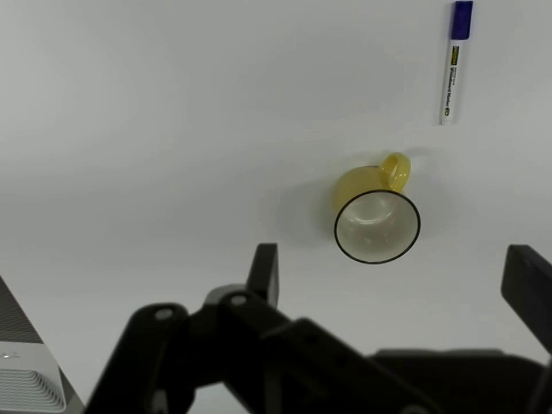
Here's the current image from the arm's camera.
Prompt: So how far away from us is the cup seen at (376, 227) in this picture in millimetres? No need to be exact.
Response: Approximately 537 millimetres.

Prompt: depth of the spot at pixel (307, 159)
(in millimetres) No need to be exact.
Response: Approximately 521 millimetres.

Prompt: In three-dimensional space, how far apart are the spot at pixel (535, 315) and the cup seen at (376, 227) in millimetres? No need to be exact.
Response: Approximately 410 millimetres.

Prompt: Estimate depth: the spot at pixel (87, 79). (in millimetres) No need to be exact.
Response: Approximately 491 millimetres.

